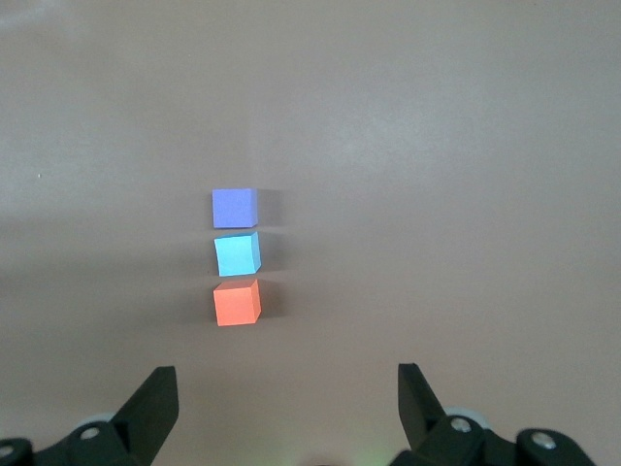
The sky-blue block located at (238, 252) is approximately 6.9 cm in width.
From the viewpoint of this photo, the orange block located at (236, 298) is 60.5 cm away.
